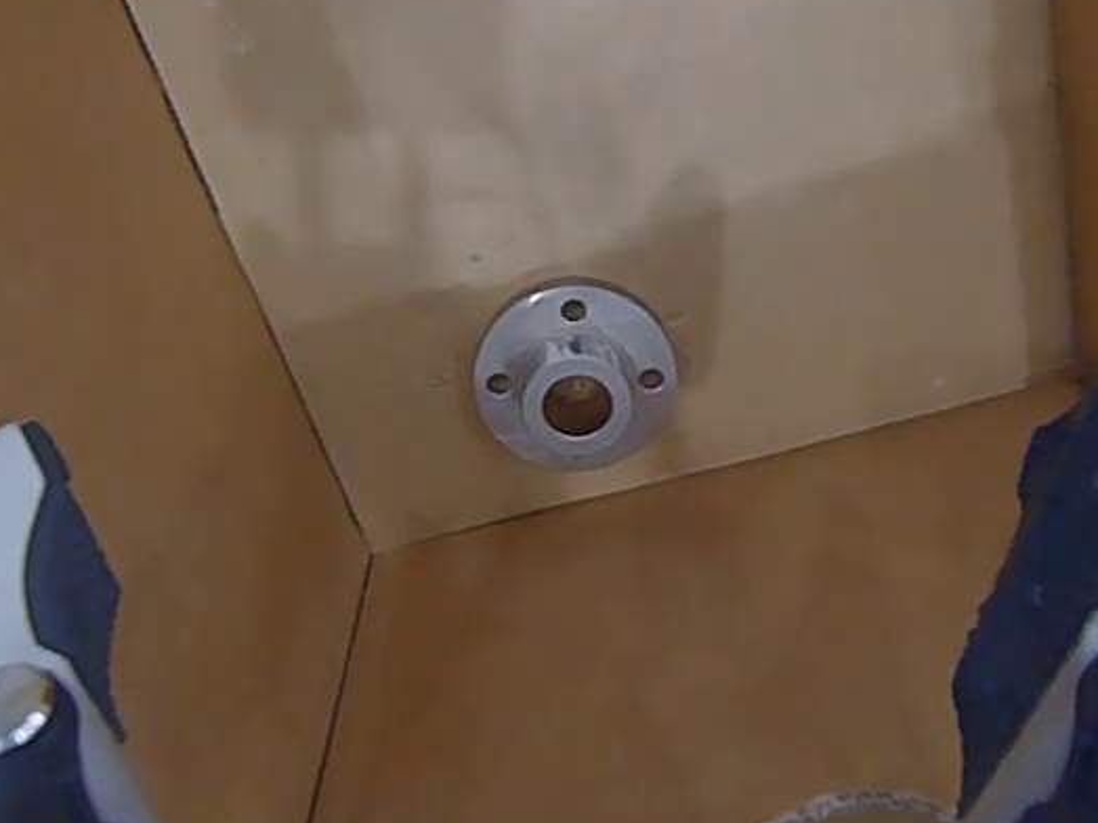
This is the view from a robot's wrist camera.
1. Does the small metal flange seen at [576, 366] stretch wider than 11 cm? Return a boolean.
false
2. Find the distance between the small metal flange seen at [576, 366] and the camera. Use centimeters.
roughly 26.4 cm
